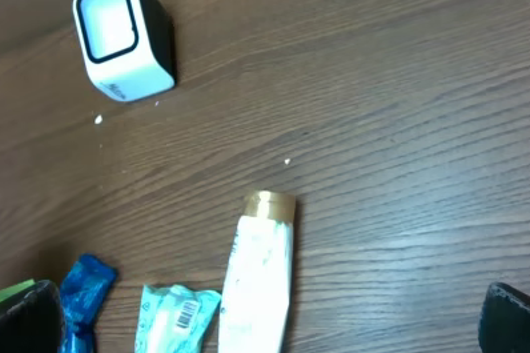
The left-right offset of the white tube near column 256, row 288 with respect to the end effector is 1.2cm to the left.
The axial distance from the jaws to the white barcode scanner near column 123, row 23 is 41.5cm.
The vertical component of the teal packet near column 176, row 308's offset from the gripper axis, in the wrist image, is 23.6cm down.
Laterally, the teal packet near column 176, row 308 lies away from the gripper tips by 8.9cm to the left.
To center on the white barcode scanner near column 123, row 23, the arm must translate left.
